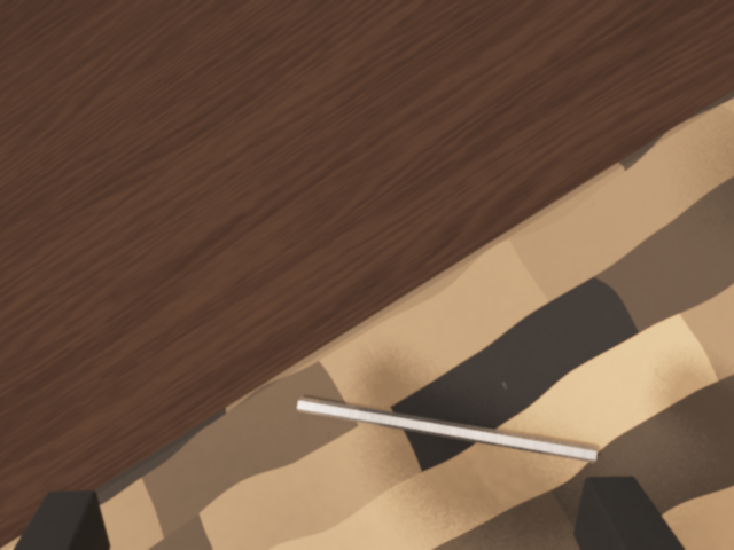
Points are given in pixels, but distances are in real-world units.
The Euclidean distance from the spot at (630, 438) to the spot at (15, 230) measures 1.36 m.
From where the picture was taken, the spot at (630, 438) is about 0.17 m away.
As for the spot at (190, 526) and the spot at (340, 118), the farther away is the spot at (340, 118).
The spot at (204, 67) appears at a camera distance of 1.24 m.
